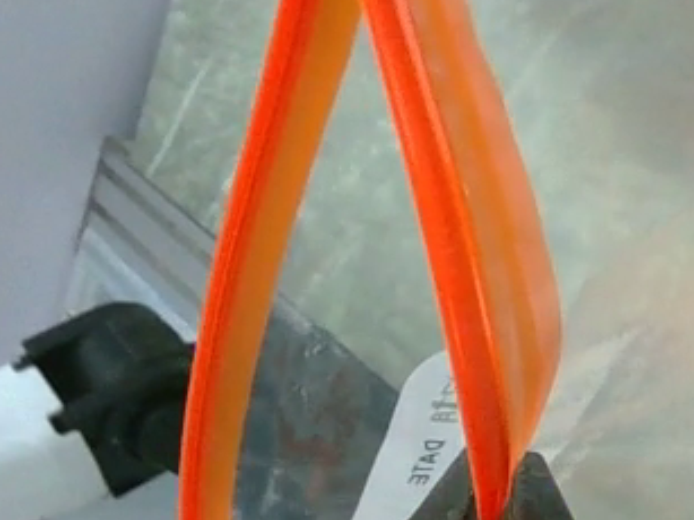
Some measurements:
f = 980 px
(1) Report the point-to-point distance between the spot at pixel (116, 396) and the spot at pixel (37, 109). In millimetres, please.
Solution: Best guess: 330 mm.
(2) How far off is the spot at pixel (215, 231) from the spot at pixel (541, 206) in millimetres?
Solution: That's roughly 270 mm.
(3) What's the camera's distance to the spot at pixel (213, 168) in millimetres?
Solution: Close to 676 mm.
(4) What distance is the spot at pixel (37, 109) from the camera at in millimetres?
Solution: About 736 mm.
(5) Depth order question: does the spot at pixel (541, 206) come after the spot at pixel (261, 482) going away from the camera? (yes/no)
Solution: No
